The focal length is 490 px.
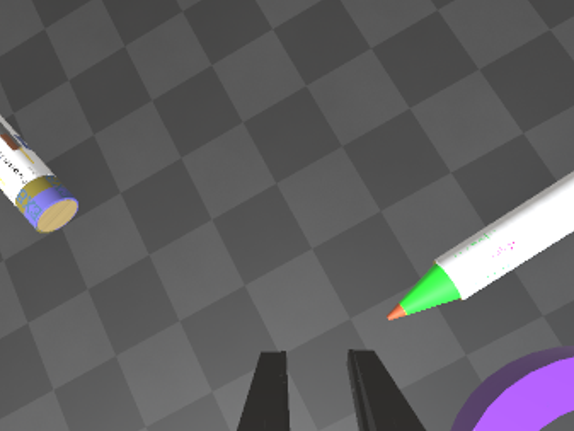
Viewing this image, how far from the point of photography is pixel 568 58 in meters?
0.20

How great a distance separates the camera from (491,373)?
185mm

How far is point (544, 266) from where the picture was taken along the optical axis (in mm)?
189

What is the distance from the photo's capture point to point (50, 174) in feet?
0.69

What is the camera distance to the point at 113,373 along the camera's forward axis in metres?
0.20

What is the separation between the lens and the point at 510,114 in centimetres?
20.0

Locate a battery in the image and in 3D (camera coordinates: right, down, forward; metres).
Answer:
[12, 164], at (-0.118, -0.022, 0.206)

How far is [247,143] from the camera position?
214mm

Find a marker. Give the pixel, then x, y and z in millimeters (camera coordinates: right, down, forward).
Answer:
[522, 234], at (83, 7, 175)
